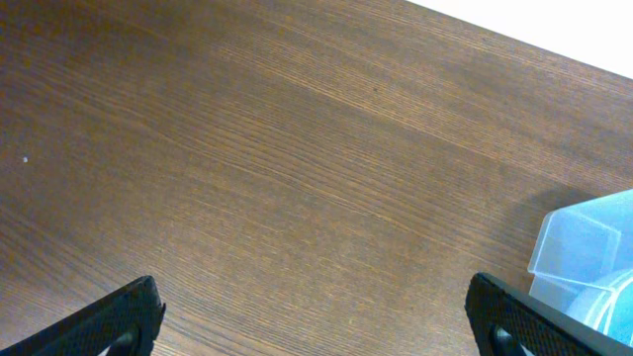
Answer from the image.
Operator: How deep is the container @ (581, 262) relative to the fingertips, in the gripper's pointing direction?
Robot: approximately 16.9 centimetres
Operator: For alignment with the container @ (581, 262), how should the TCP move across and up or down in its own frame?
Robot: right 25.4 centimetres, down 13.5 centimetres
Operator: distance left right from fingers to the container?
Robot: right 25.4 centimetres
